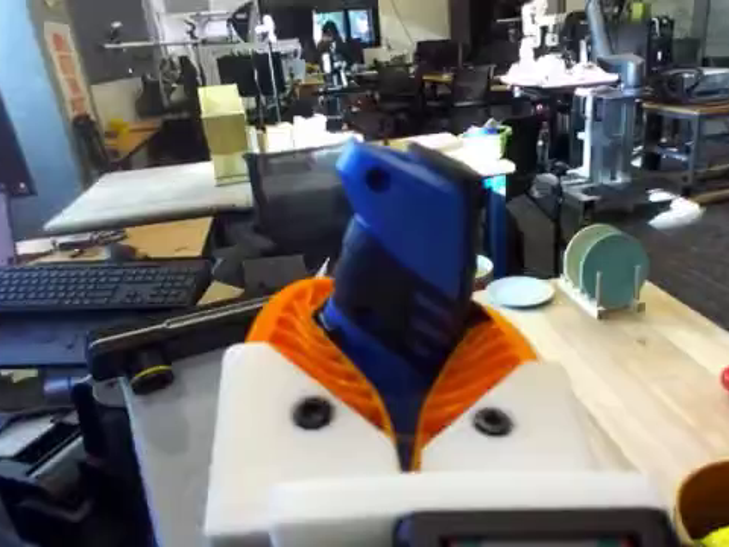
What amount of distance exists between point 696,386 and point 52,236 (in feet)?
6.88

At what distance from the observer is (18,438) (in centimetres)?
38.0

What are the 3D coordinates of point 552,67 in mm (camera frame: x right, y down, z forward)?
(1396, -1533, 4034)

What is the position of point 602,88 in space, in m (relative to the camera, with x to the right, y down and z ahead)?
(1.679, -1.305, 3.812)

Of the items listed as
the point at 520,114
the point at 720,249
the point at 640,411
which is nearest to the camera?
the point at 640,411

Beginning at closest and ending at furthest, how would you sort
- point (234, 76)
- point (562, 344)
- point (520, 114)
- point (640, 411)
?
point (640, 411) → point (562, 344) → point (520, 114) → point (234, 76)

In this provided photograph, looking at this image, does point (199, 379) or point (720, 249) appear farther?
point (720, 249)

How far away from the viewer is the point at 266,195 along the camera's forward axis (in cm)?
210.4

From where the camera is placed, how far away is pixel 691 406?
0.63m

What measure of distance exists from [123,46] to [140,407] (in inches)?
224.36

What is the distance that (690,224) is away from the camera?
3.83 meters

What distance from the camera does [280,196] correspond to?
2119mm

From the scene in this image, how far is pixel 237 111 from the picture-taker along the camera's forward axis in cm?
239.0

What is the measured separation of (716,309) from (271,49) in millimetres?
4018

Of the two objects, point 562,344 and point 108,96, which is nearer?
point 562,344

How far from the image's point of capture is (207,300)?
105.1cm

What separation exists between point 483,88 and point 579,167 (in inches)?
40.35

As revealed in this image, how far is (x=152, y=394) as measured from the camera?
10.80 inches

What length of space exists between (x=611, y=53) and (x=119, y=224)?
349.8cm

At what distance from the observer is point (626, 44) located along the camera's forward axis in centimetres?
401.2

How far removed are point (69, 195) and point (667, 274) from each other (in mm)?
3288

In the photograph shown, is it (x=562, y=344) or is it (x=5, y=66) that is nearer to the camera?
(x=562, y=344)

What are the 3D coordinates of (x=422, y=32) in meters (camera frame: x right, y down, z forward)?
(0.583, -2.392, 5.451)
